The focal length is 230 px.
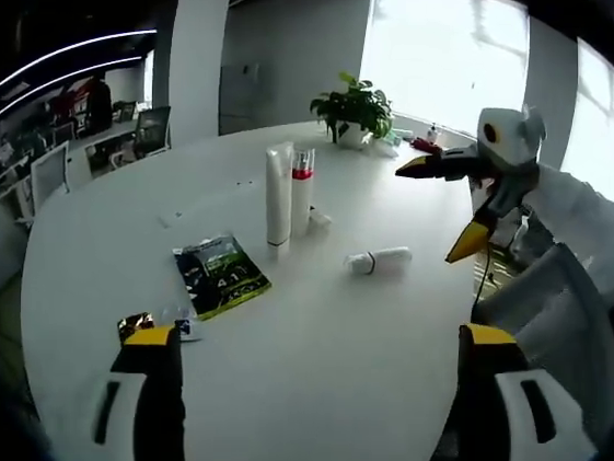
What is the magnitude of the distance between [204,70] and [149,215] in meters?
2.669

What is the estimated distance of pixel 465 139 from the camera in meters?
1.750

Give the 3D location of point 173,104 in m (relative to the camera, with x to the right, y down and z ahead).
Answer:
(-1.589, -1.440, 2.067)

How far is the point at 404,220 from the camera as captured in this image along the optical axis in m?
0.522

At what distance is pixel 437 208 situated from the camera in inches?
23.38

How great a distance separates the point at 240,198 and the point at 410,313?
443 mm

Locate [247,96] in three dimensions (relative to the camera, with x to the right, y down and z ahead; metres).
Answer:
(-0.894, -1.931, 2.886)

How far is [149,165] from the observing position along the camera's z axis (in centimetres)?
71.2

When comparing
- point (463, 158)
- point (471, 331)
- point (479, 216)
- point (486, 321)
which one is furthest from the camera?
point (486, 321)

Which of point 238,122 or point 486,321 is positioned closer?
point 486,321

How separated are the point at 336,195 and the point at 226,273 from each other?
360mm

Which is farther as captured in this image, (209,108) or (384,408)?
(209,108)

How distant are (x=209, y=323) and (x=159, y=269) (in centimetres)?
14.6

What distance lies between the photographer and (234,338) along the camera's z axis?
257mm

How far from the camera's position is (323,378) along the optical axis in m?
0.224

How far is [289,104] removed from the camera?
105.04 inches

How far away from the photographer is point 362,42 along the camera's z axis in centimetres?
184.1

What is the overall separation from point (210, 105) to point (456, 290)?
10.219 feet

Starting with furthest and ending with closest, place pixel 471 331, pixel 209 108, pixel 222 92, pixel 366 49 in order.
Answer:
1. pixel 222 92
2. pixel 209 108
3. pixel 366 49
4. pixel 471 331

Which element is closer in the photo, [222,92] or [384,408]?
[384,408]

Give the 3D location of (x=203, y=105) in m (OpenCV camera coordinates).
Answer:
(-1.336, -1.546, 2.383)

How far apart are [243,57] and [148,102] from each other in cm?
241.2

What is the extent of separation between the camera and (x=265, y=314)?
292 millimetres
